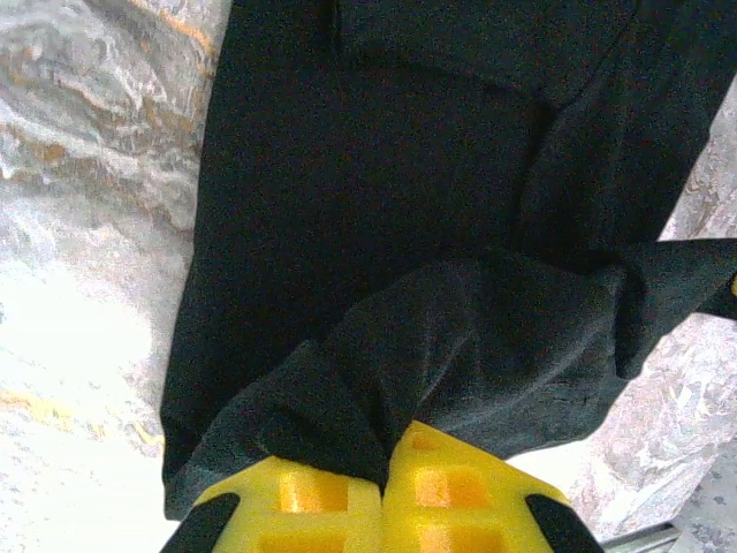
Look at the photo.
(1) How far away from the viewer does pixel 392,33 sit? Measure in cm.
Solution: about 14.6 cm
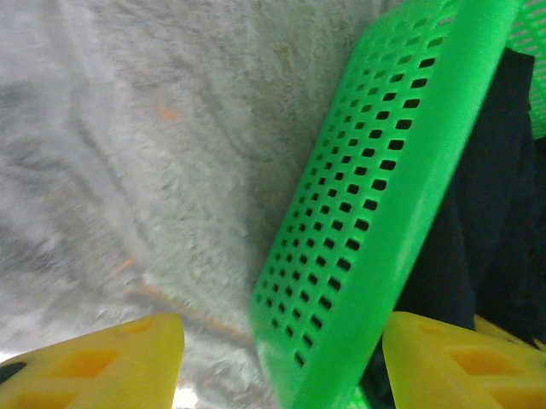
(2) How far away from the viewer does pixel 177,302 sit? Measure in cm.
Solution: about 16.1 cm
